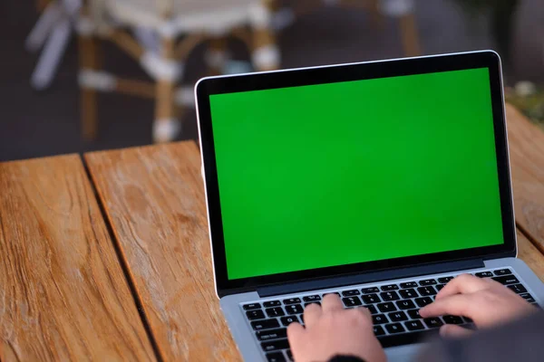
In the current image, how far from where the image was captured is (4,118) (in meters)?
5.82

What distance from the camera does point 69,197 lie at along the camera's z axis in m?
2.15

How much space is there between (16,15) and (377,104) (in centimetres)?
602

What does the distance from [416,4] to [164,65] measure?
341 cm

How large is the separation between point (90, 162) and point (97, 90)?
3797 mm

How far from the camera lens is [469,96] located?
185 centimetres

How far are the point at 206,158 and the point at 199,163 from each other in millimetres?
623

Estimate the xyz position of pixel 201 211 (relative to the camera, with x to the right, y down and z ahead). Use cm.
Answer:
(-10, 4, 211)

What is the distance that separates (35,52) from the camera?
6.86 m

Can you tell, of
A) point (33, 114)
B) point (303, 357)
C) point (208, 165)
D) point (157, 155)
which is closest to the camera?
point (303, 357)

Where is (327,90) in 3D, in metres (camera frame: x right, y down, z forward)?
(0.07, -0.11, 1.79)

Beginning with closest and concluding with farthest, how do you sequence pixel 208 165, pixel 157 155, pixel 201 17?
pixel 208 165
pixel 157 155
pixel 201 17

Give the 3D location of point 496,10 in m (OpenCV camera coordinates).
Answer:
(0.99, -0.75, 6.41)

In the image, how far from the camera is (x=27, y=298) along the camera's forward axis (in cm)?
174

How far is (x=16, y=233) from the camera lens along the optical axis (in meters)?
1.98

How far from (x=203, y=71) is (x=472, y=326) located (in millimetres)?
4985

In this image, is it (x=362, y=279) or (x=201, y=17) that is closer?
(x=362, y=279)

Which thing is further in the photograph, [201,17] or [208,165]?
[201,17]

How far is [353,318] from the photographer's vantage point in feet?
5.04

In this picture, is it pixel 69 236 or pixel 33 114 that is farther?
pixel 33 114

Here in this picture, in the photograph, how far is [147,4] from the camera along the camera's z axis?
4.66 m

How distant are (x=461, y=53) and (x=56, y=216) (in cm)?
63

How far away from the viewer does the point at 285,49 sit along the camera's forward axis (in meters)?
6.86
